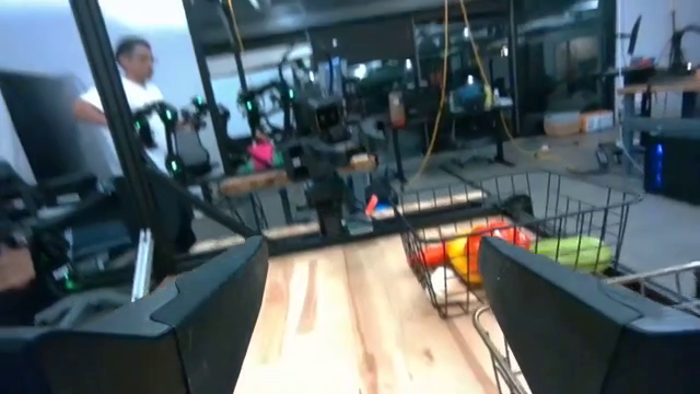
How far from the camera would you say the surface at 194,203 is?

27.8 inches.

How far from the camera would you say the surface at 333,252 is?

28.7 inches.

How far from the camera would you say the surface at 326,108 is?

22.8 inches.

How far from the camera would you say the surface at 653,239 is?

85.5 inches.

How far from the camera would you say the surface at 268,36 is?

130.9 inches.

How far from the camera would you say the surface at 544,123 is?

168.3 inches.

